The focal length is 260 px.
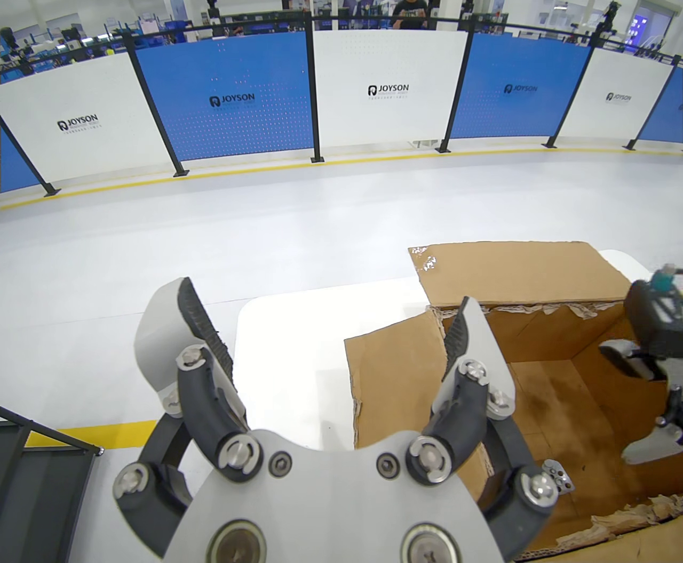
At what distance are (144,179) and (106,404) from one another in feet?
7.75

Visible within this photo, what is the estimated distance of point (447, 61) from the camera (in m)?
2.24

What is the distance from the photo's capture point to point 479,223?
74.89 inches

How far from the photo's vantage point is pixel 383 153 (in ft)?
9.24

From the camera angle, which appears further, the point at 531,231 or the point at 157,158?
the point at 157,158

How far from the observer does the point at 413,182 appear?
92.74 inches

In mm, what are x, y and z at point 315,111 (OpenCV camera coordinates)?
(-148, -1672, 2393)

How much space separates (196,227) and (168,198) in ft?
2.08

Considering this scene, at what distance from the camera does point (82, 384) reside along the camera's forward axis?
3.650 feet

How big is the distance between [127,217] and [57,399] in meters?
1.55

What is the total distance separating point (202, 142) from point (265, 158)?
614 millimetres

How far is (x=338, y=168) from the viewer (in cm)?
258.7

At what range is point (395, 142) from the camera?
2723mm

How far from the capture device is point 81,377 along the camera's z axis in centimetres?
113.5

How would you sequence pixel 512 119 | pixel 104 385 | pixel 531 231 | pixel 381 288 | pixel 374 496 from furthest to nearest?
pixel 512 119, pixel 531 231, pixel 104 385, pixel 381 288, pixel 374 496

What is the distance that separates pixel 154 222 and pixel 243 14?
3460 millimetres

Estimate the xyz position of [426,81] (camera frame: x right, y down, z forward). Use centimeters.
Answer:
(91.3, -196.3, 234.4)

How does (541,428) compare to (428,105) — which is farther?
(428,105)

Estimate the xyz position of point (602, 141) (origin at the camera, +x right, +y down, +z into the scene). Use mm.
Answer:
(3505, -1878, 2955)

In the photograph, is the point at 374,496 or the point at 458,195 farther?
the point at 458,195

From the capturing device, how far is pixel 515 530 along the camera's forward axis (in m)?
0.07

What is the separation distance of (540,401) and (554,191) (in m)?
2.74

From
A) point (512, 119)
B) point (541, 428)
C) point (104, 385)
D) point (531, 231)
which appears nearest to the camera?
point (541, 428)
